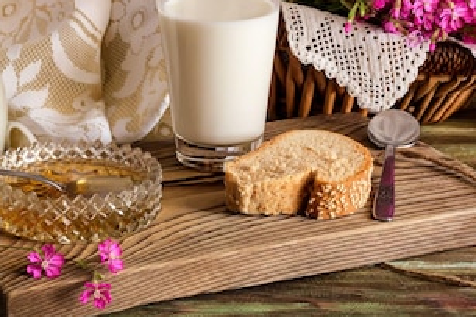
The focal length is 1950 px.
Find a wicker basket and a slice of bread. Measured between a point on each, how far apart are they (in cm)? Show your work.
Wicker basket: pixel (305, 80), depth ≈ 165.0 cm
Slice of bread: pixel (300, 177), depth ≈ 143.0 cm
Gap in the image plane ≈ 7.0 cm
Depth gap = 165.0 - 143.0 = 22.0 cm
Total distance = sqrt(gap in the image plane^2 + depth gap^2) = sqrt(7.0^2 + 22.0^2) = 23.1 cm
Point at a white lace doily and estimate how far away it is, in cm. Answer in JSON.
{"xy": [394, 58], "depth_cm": 161.0}
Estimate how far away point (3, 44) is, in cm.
173.5
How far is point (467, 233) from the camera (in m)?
1.45
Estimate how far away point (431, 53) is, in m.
1.63
